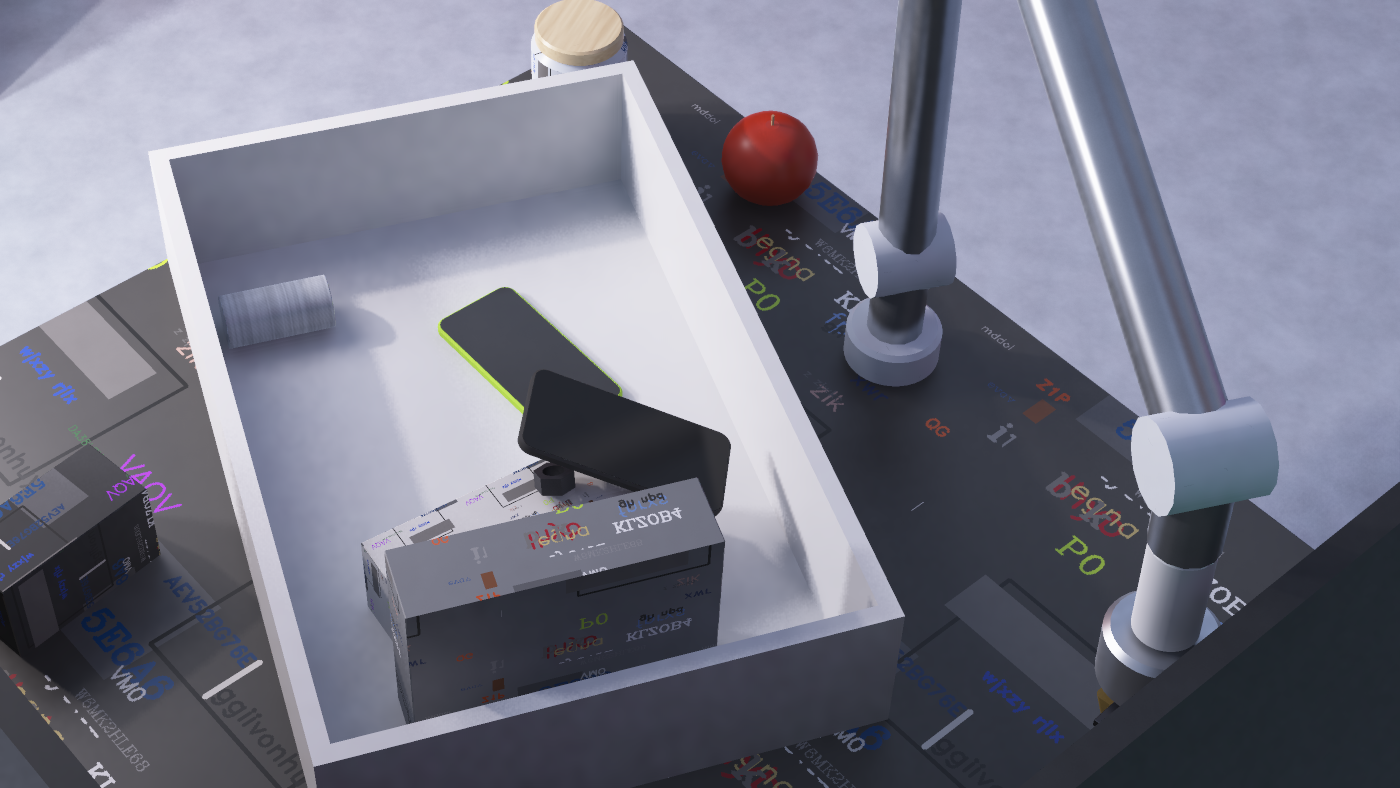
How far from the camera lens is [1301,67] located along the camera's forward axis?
10.421ft

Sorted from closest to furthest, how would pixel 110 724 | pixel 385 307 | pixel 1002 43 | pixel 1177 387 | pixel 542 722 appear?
pixel 1177 387, pixel 542 722, pixel 110 724, pixel 385 307, pixel 1002 43

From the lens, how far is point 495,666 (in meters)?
1.57

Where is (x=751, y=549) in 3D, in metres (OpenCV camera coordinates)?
(0.038, 0.116, 1.764)

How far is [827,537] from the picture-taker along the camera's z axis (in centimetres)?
166.6

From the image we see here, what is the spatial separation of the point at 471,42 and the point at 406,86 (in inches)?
4.80

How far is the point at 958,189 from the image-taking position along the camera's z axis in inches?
117.67

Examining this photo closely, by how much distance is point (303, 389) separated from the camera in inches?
73.07

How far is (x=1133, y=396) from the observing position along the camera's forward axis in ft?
9.05

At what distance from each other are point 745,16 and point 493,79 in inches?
14.28

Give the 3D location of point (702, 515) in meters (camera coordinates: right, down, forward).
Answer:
(0.002, 0.080, 1.566)

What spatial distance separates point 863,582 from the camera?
1.61m

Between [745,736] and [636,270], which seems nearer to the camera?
[745,736]

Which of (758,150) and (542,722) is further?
(758,150)

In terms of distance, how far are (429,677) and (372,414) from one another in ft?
1.12

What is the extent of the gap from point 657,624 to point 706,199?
53.5cm

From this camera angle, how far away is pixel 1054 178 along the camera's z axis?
118.47 inches

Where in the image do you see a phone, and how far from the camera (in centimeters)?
(619, 438), 170.8 centimeters
